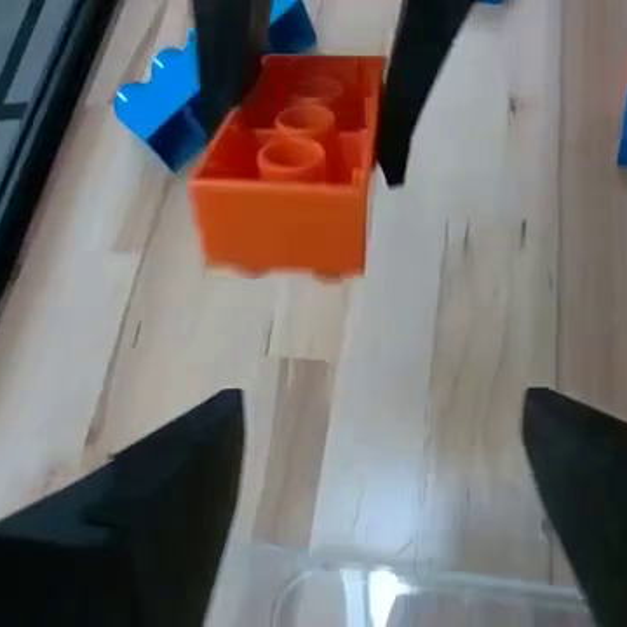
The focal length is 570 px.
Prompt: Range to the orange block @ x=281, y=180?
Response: 105mm.

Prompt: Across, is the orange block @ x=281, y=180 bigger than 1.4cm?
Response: Yes.

